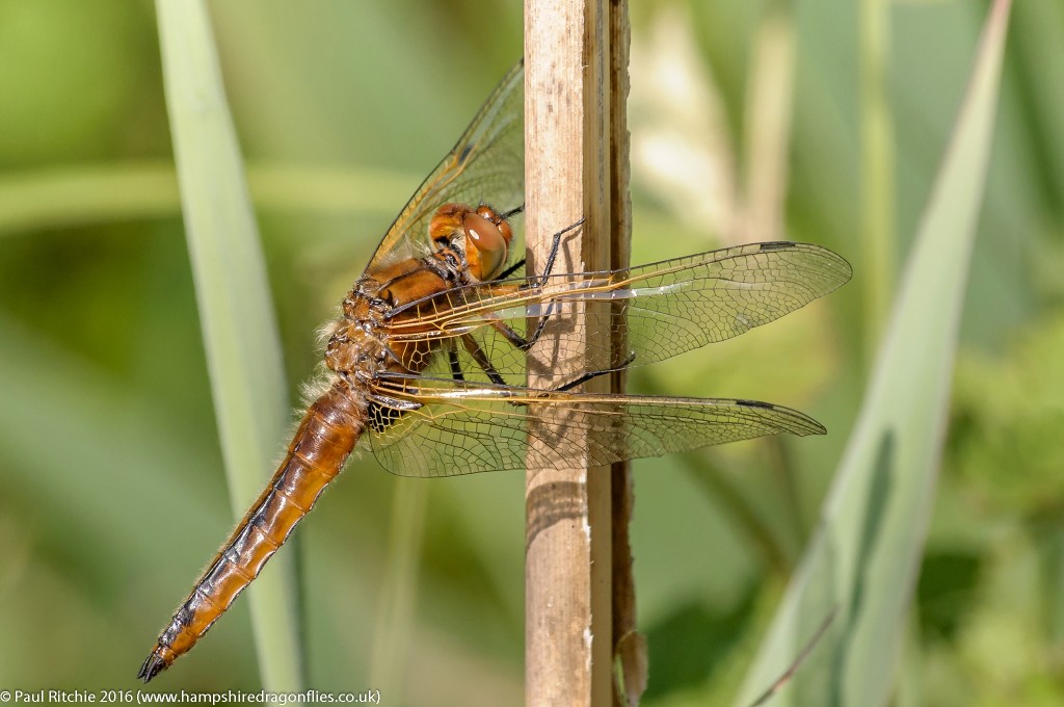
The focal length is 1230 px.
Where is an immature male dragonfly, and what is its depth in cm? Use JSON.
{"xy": [478, 357], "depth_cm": 9.7}
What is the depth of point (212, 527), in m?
0.13
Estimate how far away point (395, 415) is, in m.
0.10
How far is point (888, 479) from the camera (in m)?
0.09
